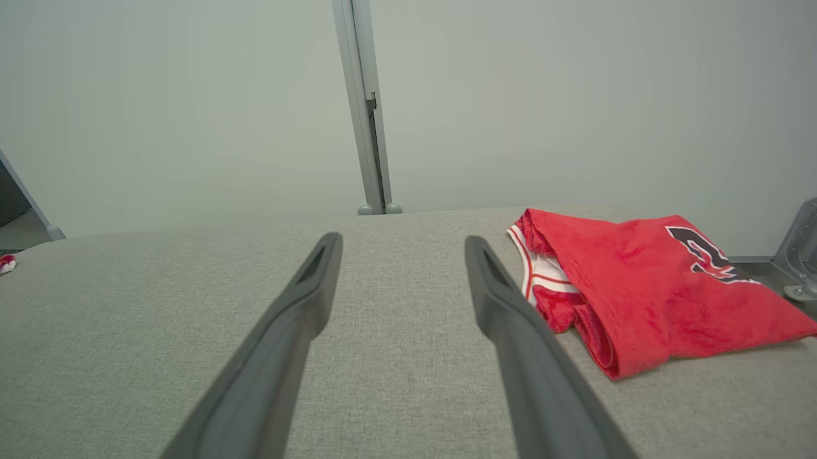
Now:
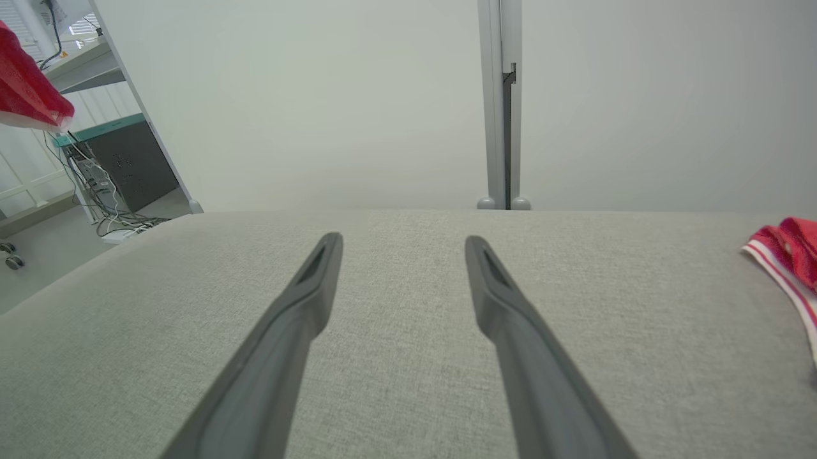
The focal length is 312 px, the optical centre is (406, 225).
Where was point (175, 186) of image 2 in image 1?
[24, 211]
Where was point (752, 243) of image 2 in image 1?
[512, 227]
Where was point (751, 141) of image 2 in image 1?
[548, 152]
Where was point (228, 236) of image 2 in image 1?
[97, 259]
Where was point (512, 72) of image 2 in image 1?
[372, 100]
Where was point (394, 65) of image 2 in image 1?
[268, 88]
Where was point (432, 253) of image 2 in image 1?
[295, 255]
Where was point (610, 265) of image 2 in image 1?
[421, 250]
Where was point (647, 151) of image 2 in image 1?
[481, 162]
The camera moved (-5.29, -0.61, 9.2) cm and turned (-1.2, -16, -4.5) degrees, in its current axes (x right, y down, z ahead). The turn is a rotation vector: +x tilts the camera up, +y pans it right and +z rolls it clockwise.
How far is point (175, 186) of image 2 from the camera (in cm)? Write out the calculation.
Same point in image 1: (24, 211)
Lens distortion: too large to triangulate
Depth ≈ 207.8 cm
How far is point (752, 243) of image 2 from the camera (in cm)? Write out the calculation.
Same point in image 1: (512, 227)
Lens distortion: too large to triangulate
Depth ≈ 24.2 cm
